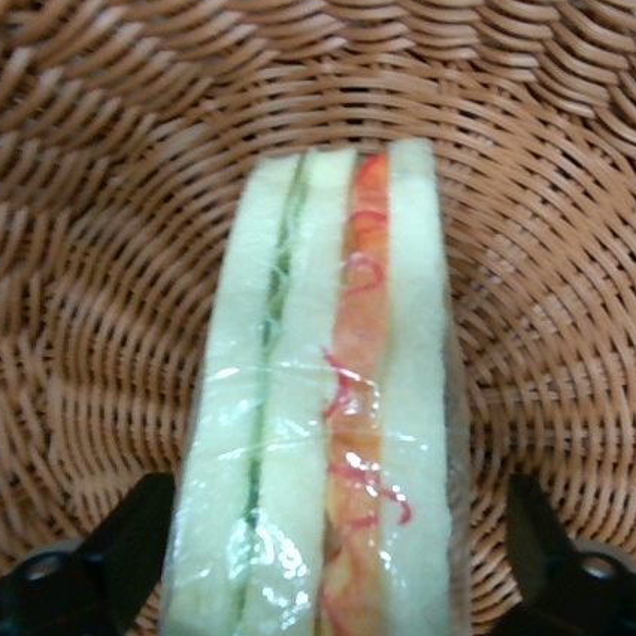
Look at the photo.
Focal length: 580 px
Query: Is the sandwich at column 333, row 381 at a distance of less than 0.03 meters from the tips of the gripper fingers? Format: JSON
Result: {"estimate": false}
